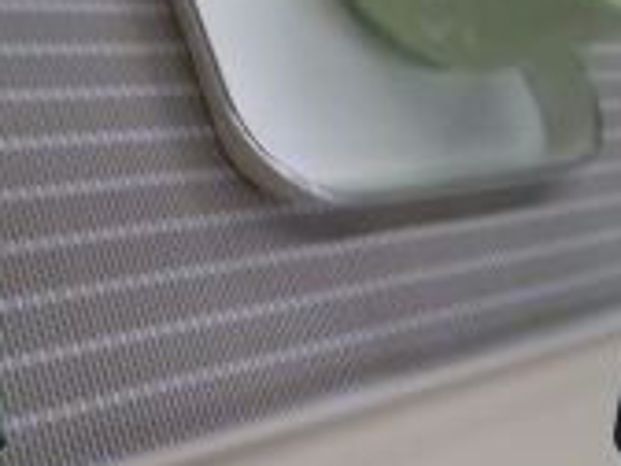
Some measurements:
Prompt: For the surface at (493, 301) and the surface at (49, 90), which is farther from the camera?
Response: That's the surface at (493, 301).

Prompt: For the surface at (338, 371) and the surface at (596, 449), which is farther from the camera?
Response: That's the surface at (596, 449).

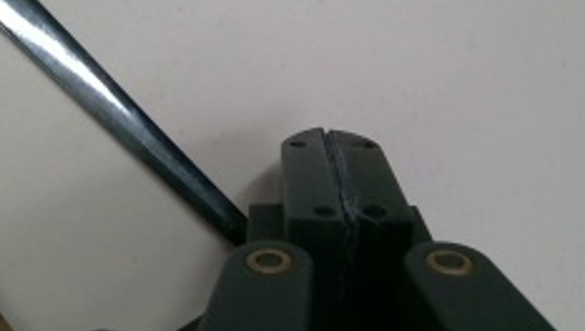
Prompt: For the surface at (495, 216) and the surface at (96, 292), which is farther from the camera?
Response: That's the surface at (495, 216).

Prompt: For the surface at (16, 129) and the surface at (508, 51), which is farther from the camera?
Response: That's the surface at (508, 51).

